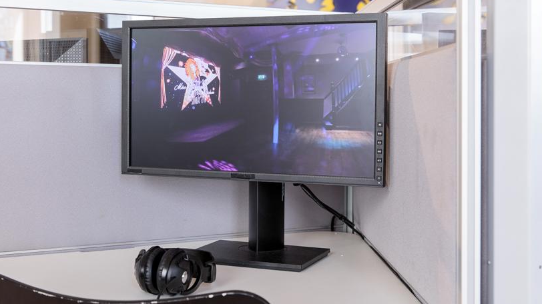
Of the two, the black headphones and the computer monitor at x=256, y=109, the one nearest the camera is the black headphones.
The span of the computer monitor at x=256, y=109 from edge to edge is 55 cm.
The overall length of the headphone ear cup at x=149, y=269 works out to 8 cm.
